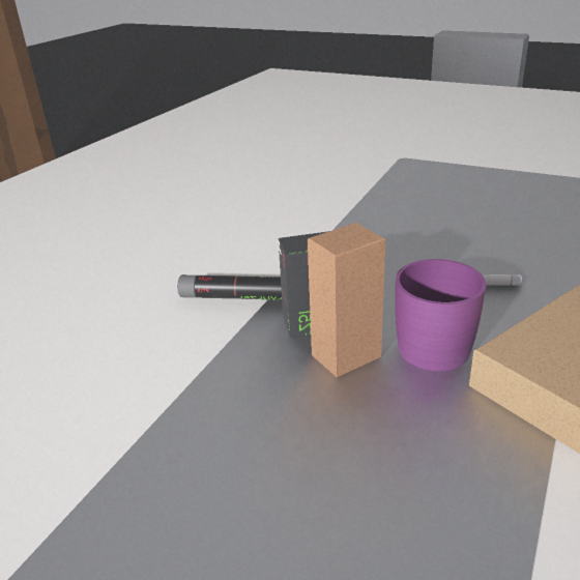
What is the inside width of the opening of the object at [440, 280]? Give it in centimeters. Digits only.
5.2
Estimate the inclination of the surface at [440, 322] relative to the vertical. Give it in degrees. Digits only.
2
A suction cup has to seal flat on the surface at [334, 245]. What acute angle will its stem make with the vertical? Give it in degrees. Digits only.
0
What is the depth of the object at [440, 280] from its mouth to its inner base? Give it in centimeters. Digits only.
5.0
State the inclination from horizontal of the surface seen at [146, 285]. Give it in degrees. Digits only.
0
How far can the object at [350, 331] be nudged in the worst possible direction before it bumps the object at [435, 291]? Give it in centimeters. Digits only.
1.0
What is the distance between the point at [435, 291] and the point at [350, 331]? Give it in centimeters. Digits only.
7.8
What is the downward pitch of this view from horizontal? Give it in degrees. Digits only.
32
